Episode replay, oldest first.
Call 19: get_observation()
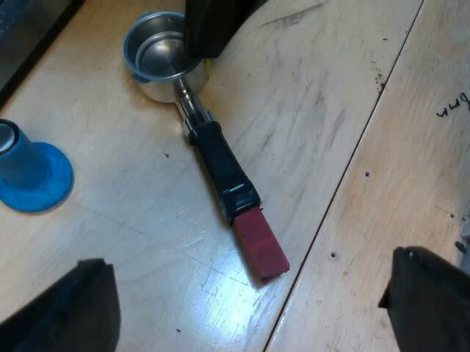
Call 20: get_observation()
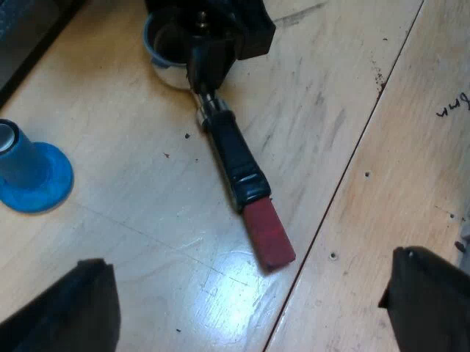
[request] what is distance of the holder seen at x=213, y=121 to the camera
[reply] The holder seen at x=213, y=121 sits 32.0 cm from the camera.
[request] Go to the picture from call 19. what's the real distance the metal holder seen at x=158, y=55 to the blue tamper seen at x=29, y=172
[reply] The metal holder seen at x=158, y=55 and the blue tamper seen at x=29, y=172 are 12.8 cm apart.
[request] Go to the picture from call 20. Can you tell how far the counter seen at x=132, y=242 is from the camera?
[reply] Along the camera's viewing axis, the counter seen at x=132, y=242 is 30.7 cm out.
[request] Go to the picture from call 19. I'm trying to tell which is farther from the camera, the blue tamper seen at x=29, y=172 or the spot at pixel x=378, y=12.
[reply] In terms of distance to the camera, between the blue tamper seen at x=29, y=172 and the spot at pixel x=378, y=12 the larger belongs to the spot at pixel x=378, y=12.
